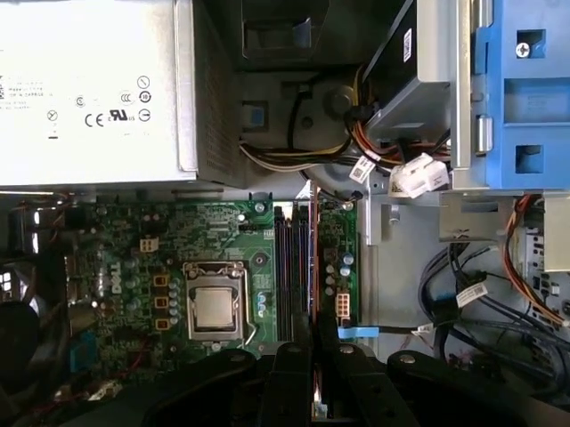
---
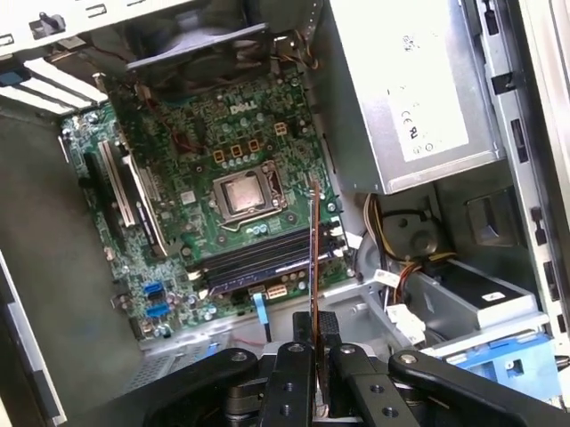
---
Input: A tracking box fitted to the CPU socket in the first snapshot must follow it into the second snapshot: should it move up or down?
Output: up
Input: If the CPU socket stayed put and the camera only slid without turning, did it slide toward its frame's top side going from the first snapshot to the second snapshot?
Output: no
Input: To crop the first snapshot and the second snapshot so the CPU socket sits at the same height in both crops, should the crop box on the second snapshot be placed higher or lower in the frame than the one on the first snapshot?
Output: higher
